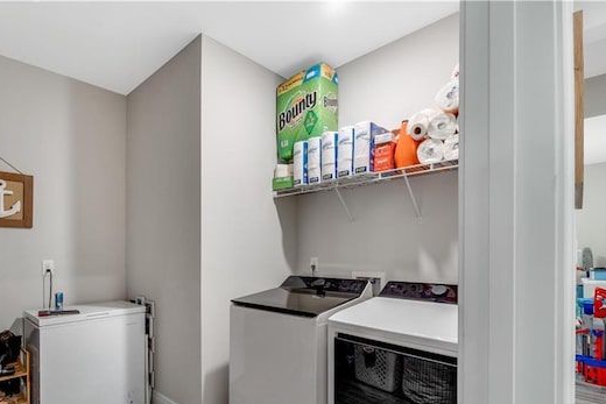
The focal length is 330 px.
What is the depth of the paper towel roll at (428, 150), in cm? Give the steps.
Endpoints: (417, 151), (444, 151)
True size ≈ 14.4 cm
Apparent size = 444 - 417 = 27 px
Depth = focal length × true size / apparent size = 330 × 14.4 / 27 = 176.0 cm
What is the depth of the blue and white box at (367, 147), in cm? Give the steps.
Endpoints: (369, 120), (369, 172)
True size ≈ 31.0 cm
Apparent size = 172 - 120 = 52 px
Depth = focal length × true size / apparent size = 330 × 31.0 / 52 = 196.7 cm
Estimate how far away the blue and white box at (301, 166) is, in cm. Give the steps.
Endpoints: (300, 141), (300, 185)
True size ≈ 31.2 cm
Apparent size = 185 - 141 = 44 px
Depth = focal length × true size / apparent size = 330 × 31.2 / 44 = 234.0 cm
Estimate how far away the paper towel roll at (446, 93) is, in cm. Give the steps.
Endpoints: (451, 79), (451, 110)
True size ≈ 16.3 cm
Apparent size = 110 - 79 = 31 px
Depth = focal length × true size / apparent size = 330 × 16.3 / 31 = 173.5 cm
